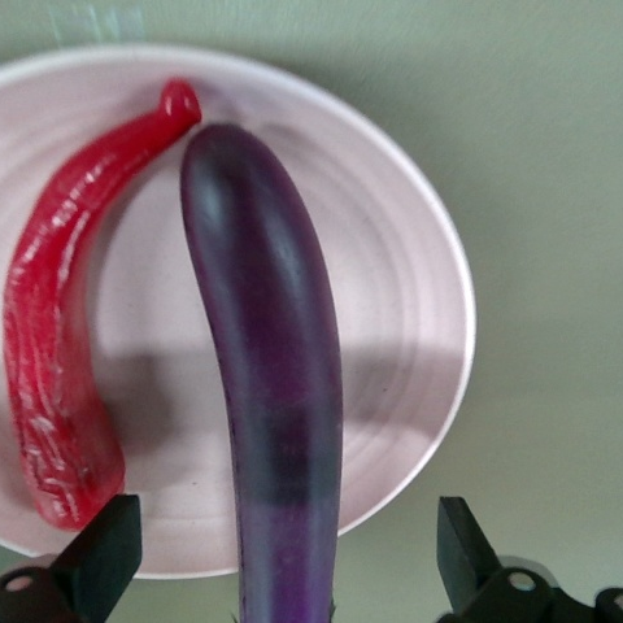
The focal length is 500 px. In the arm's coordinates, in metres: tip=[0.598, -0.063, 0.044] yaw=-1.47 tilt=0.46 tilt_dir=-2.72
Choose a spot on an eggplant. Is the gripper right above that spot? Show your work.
Eggplant: pixel (274, 390)
Spot straight below the gripper: (291, 507)
Offset right in the image ~ -0.002 m
Offset up in the image ~ 0.045 m
Image right, in the arm's axes = (cos(yaw), sin(yaw)) = (cos(-1.47), sin(-1.47)) = (0.101, -0.995)
Image up, in the arm's axes = (-sin(yaw), cos(yaw)) = (0.995, 0.101)
Move = offset right * image right + offset up * image up = -0.002 * (0.101, -0.995) + 0.045 * (0.995, 0.101) = (0.045, 0.007) m
Goal = tip + move = (0.598, -0.063) + (0.045, 0.007) = (0.643, -0.056) m
Distance to move = sqrt(0.045**2 + 0.007**2) = 0.046 m
Lined up (within 0.02 m)? 0.046 >= 0.02, so no
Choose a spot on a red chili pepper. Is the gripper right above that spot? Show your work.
Red chili pepper: pixel (60, 365)
Spot straight below the gripper: (291, 507)
Offset right in the image ~ -0.070 m
Offset up in the image ~ 0.042 m
Image right, in the arm's axes = (cos(yaw), sin(yaw)) = (cos(-1.47), sin(-1.47)) = (0.101, -0.995)
Image up, in the arm's axes = (-sin(yaw), cos(yaw)) = (0.995, 0.101)
Move = offset right * image right + offset up * image up = -0.070 * (0.101, -0.995) + 0.042 * (0.995, 0.101) = (0.035, 0.074) m
Goal = tip + move = (0.598, -0.063) + (0.035, 0.074) = (0.633, 0.011) m
Distance to move = sqrt(0.035**2 + 0.074**2) = 0.082 m
Lined up (within 0.02 m)? 0.082 >= 0.02, so no
